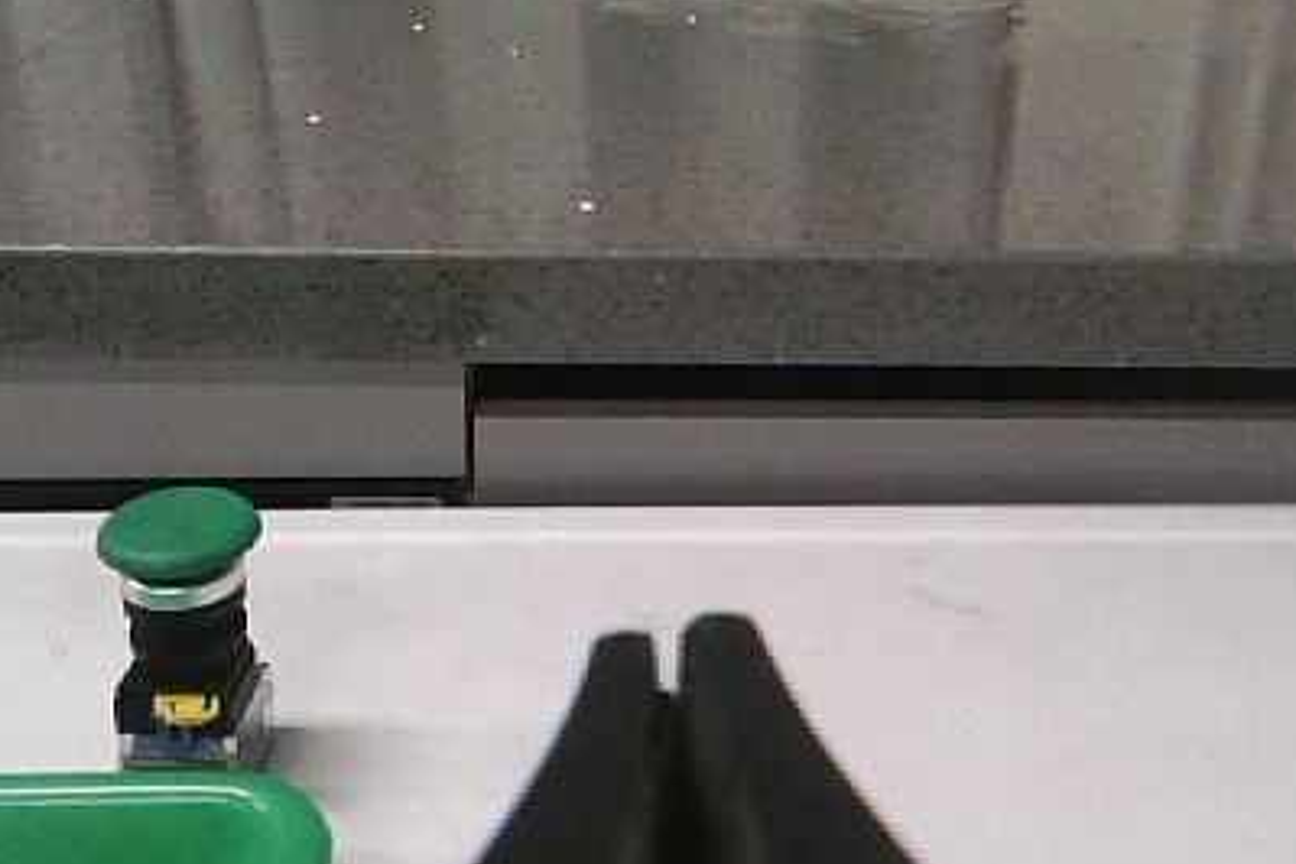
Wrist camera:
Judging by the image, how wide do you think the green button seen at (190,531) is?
1.5 inches
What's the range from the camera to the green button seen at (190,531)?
15.4 inches
